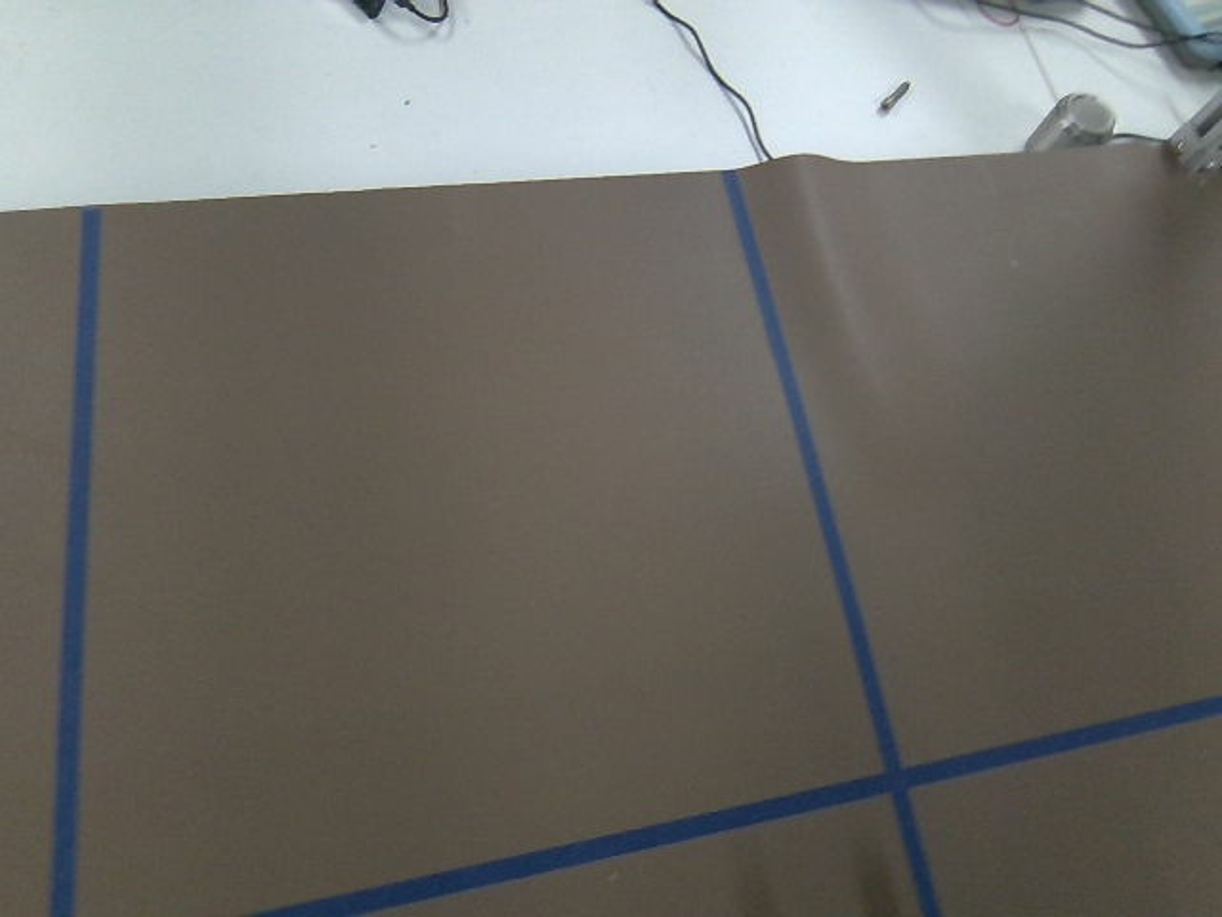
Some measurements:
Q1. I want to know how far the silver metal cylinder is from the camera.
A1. Somewhere near 67.1 cm.

